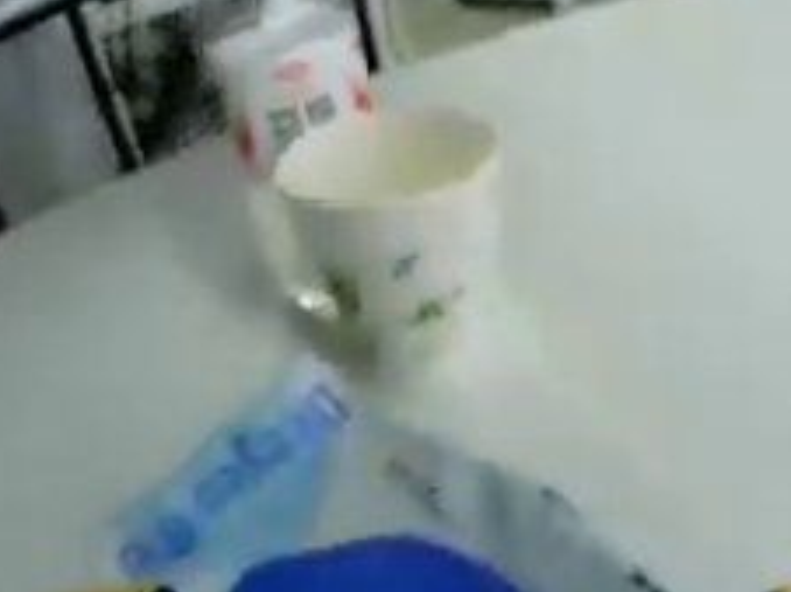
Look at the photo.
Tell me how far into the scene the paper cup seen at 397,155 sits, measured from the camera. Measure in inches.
10.3
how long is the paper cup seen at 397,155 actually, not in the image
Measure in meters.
0.087
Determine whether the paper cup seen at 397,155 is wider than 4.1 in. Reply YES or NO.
NO
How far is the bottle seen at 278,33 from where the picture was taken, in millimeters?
241
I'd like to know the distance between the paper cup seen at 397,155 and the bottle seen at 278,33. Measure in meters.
0.061
